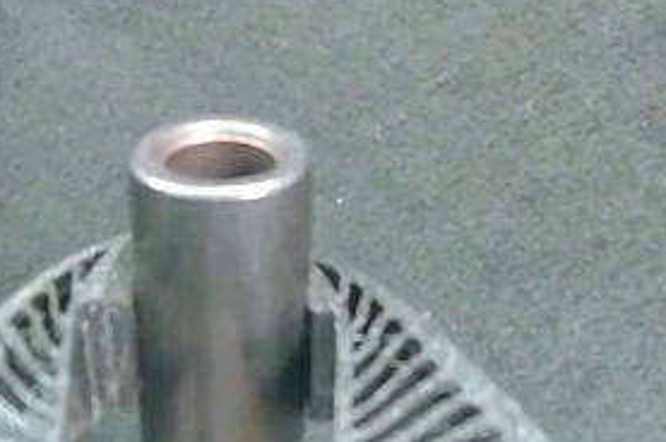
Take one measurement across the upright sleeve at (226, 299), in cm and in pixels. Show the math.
Actual span ≈ 1.8 cm
Opposite edges: (136, 304), (309, 296)
Span in the image = √((309 - 136)² + (304 - 296)²) = 173 px
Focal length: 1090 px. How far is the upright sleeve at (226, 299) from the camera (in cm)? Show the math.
Depth = focal length × actual span / span in the image = 1090 × 1.8 / 173 = 11.3 cm
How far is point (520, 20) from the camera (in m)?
0.204
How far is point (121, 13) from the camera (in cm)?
20.9
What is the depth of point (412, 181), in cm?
19.1
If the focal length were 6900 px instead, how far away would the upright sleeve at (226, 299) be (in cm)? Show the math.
Depth = focal length × actual span / span in the image = 6900 × 1.8 / 173 = 71.8 cm
